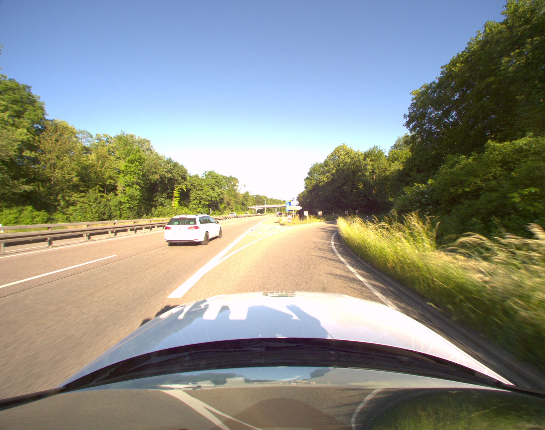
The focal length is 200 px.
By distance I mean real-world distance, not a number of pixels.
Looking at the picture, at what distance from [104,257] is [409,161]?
2620 centimetres

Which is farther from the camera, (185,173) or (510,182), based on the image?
(185,173)

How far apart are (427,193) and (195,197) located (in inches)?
2771

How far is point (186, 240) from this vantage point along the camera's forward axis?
773 cm

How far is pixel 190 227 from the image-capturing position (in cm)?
810

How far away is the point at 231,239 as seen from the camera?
1197cm

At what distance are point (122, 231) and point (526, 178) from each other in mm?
23365

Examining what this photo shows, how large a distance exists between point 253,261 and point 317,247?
3.80 meters

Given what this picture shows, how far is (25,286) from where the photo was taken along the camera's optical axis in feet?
14.0

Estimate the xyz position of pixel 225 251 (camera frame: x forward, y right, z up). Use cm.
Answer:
(816, -202, -148)

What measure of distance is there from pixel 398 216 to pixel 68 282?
16703mm

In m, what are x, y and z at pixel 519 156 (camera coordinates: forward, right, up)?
(9.58, 11.40, 2.64)

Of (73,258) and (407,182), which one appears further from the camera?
(407,182)

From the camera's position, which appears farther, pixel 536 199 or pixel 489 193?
pixel 489 193

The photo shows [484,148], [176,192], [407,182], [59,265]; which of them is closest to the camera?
[59,265]

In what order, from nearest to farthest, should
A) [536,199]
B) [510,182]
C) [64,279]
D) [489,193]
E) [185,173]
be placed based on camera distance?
[64,279] → [536,199] → [510,182] → [489,193] → [185,173]

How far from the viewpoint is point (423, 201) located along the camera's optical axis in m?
13.3

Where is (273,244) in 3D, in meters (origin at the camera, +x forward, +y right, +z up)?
(9.93, -0.13, -1.49)

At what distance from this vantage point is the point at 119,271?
5340mm

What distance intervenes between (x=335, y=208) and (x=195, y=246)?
42450mm

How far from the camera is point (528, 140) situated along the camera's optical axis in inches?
419

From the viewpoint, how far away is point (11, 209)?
23936 millimetres

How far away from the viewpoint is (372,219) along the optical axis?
2977 cm
